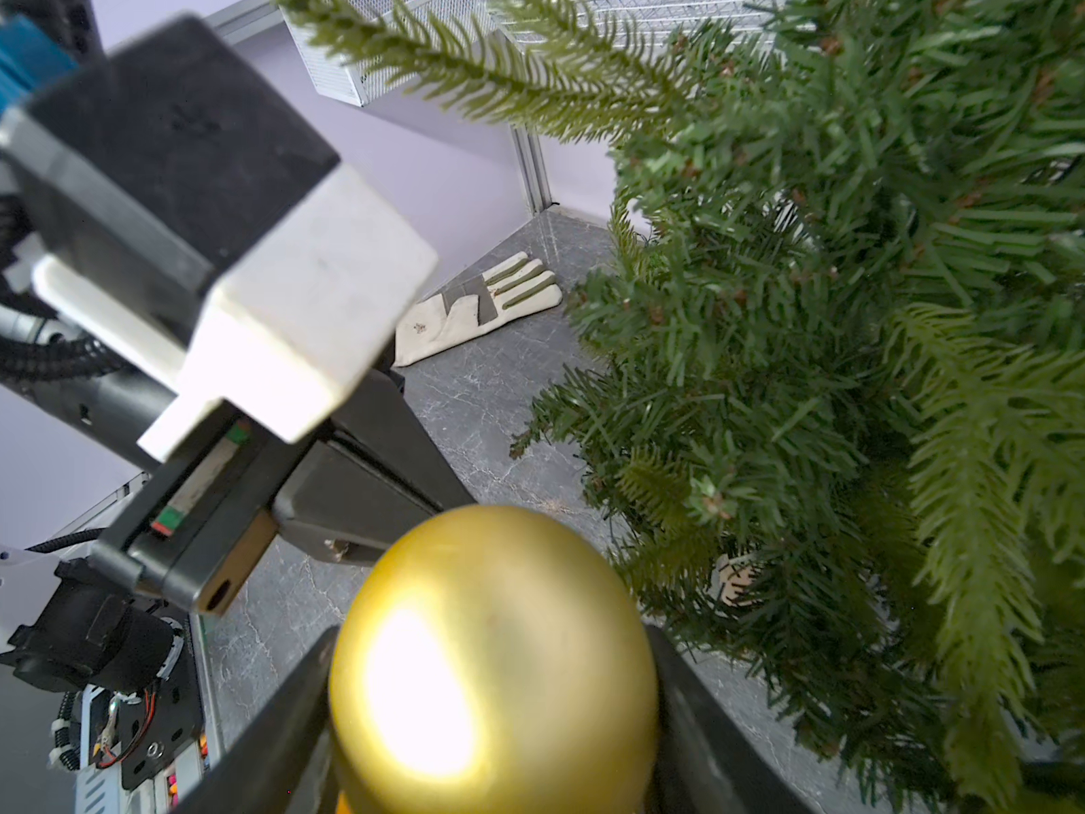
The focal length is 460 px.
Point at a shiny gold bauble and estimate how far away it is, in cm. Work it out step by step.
Location: (514, 636)
Opposite edges: (333, 660), (652, 660)
Apparent span = 652 − 333 = 319 px
Physical span ≈ 5.0 cm
Depth = focal length × physical span ÷ apparent span = 460 × 5.0 ÷ 319 = 7.2 cm
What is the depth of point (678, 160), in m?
0.089
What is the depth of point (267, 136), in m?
0.061
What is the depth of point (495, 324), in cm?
63.4
